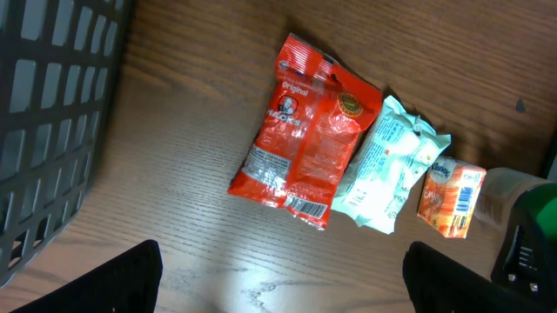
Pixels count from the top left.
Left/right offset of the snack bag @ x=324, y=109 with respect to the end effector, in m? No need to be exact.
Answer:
Right: 0.04 m.
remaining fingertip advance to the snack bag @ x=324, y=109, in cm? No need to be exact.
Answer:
18 cm.
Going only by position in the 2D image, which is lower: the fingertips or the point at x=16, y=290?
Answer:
The point at x=16, y=290.
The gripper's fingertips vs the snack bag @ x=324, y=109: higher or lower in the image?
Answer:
Lower.
